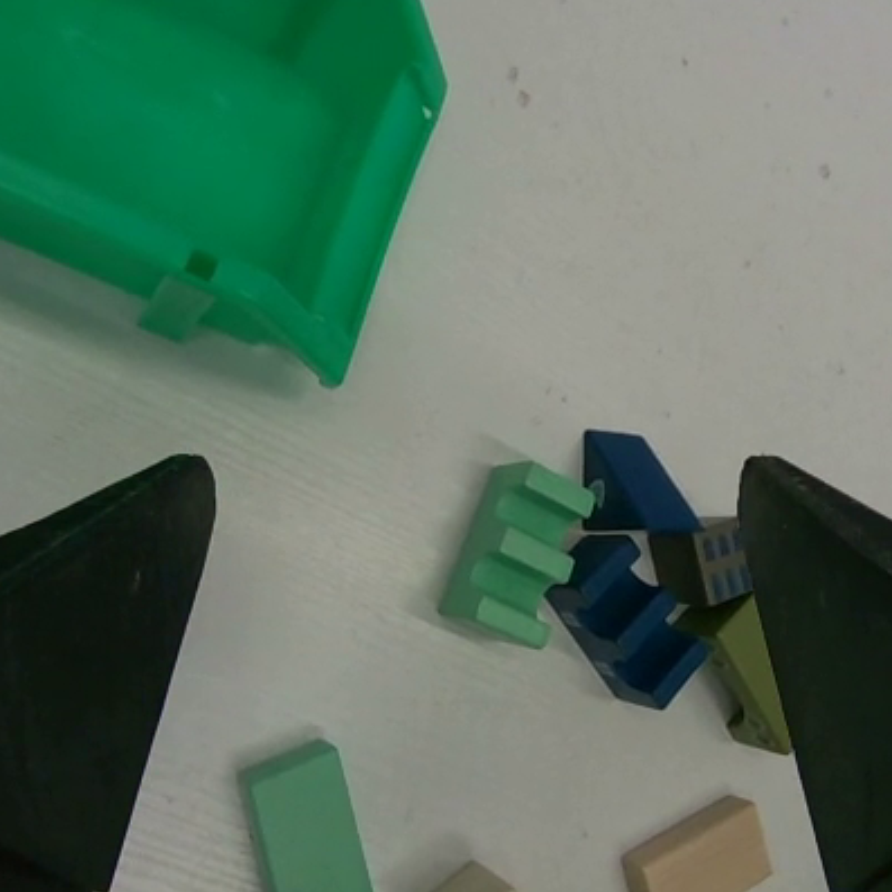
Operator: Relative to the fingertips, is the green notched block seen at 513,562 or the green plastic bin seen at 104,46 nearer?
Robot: the green notched block
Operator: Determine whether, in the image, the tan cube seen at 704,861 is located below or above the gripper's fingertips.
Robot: below
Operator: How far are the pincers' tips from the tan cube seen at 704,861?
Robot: 10.6 inches
